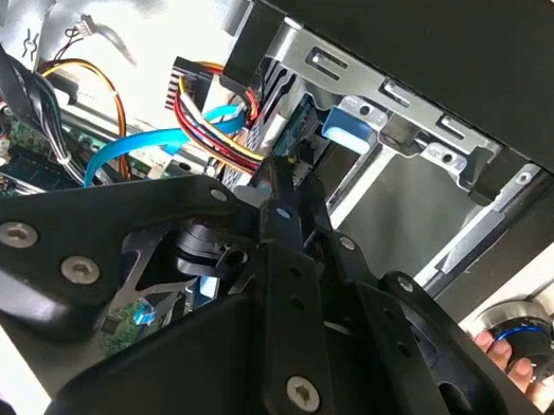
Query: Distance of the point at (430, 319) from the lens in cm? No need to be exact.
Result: Approx. 11 centimetres.
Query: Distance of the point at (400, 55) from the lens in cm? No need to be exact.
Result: Approx. 12 centimetres.
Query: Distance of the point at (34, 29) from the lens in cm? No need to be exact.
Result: Approx. 22 centimetres.
